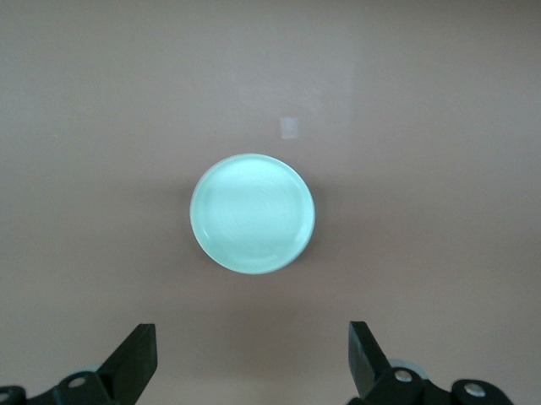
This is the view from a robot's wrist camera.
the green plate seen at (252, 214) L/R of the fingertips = left
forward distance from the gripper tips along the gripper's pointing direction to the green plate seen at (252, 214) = 0.343 m
